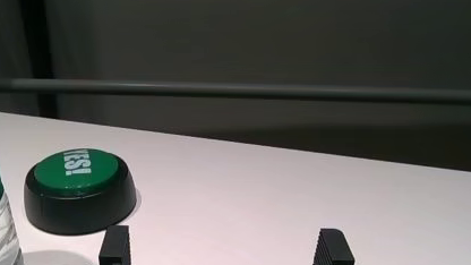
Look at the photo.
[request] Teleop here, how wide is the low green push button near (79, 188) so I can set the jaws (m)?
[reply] 0.083 m
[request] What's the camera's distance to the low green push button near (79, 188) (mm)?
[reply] 321 mm
